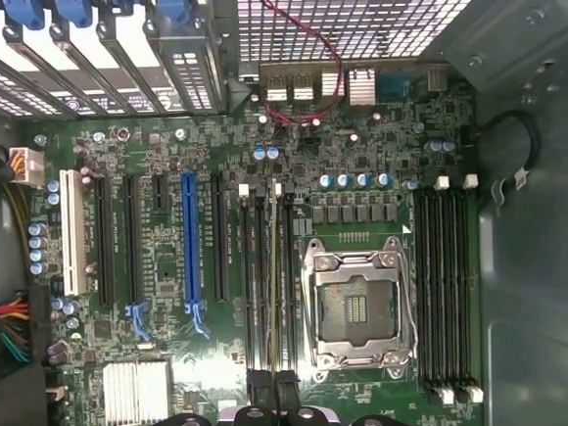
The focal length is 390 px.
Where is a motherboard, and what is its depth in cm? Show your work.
Pixel: (218, 247)
Endpoints: (40, 282), (478, 267)
Size in the image = sqrt((478 - 40)^2 + (282 - 267)^2) = 438 px
True size: about 31.6 cm
Distance from the camera = focal length * true size / size in the image = 390 * 31.6 / 438 = 28.1 cm
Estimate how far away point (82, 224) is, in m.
0.273
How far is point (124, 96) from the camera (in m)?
0.239
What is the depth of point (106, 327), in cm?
27.7
